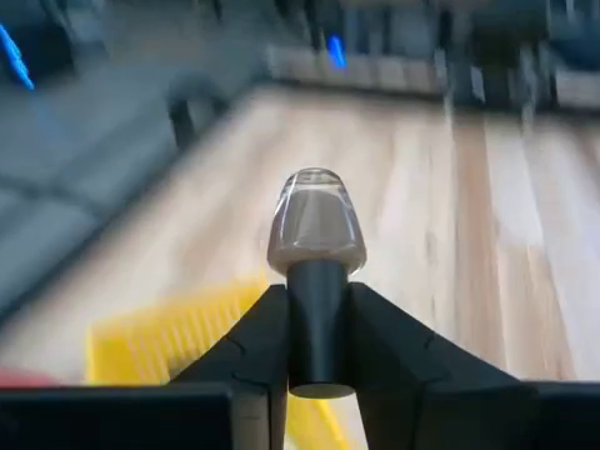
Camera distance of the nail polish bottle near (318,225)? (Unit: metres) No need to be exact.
0.11 metres.
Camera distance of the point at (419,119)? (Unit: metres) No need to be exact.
0.60 metres.
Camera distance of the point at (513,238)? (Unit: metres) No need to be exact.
0.39 metres.
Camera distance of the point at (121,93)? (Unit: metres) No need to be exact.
3.02 metres.
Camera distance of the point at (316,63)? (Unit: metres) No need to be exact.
0.76 metres.
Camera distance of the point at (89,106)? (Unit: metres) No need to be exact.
2.82 metres.
